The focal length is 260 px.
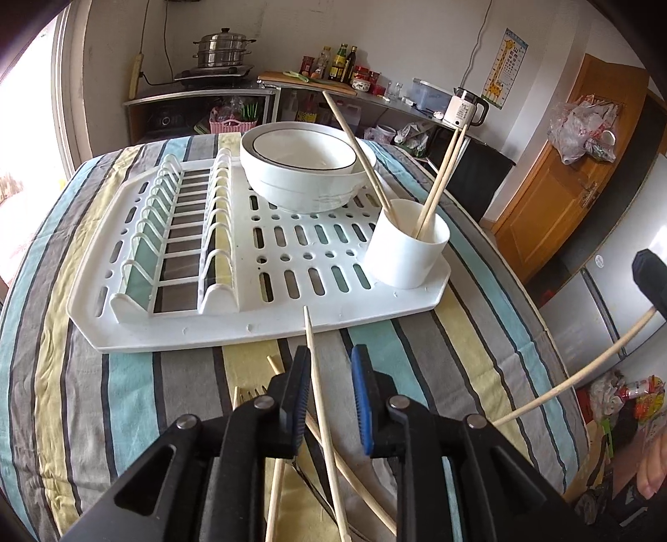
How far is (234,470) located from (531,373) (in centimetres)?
33.3

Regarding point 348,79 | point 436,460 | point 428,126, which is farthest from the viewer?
point 428,126

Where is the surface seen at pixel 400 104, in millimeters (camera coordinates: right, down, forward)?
(375, -960, 1064)

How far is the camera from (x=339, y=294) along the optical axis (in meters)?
0.226

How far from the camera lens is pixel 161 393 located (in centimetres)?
14.5

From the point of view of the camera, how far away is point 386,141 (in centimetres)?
133.2

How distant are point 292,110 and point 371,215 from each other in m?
1.242

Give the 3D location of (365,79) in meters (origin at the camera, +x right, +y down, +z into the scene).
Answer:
(0.204, -1.180, 1.097)

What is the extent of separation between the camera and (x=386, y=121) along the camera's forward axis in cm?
138.2

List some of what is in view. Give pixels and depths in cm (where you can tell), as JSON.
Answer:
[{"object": "white drying rack", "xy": [184, 329], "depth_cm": 16.8}, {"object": "white cup", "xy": [407, 244], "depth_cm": 20.2}, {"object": "white bowl", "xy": [304, 175], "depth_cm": 21.3}, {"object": "fork", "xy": [250, 394]}, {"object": "loose chopstick", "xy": [319, 388]}]

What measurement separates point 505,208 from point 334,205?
2186mm

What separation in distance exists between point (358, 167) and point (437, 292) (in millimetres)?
156

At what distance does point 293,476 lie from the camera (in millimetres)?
135

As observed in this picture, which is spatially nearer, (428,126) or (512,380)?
(512,380)

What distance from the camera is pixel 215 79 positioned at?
748 mm

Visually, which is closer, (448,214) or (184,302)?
(184,302)

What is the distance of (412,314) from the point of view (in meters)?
0.242

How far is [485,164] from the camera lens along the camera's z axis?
4.736 ft
